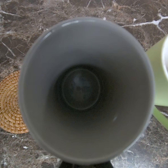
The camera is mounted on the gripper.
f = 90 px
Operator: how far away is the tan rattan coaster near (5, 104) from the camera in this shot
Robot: The tan rattan coaster near (5, 104) has a depth from the camera of 17.1 cm.
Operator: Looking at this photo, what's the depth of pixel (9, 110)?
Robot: The camera sees pixel (9, 110) at a depth of 17.0 cm.
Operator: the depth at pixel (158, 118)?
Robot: From the lens, pixel (158, 118) is about 14.4 cm away.
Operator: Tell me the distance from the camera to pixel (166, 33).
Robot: Pixel (166, 33) is at a depth of 23.5 cm.
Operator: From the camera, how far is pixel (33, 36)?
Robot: The image puts pixel (33, 36) at a depth of 20.6 cm.
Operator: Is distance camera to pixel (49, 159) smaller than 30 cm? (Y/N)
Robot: Y
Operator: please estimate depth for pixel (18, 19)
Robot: The scene depth at pixel (18, 19) is 21.1 cm.
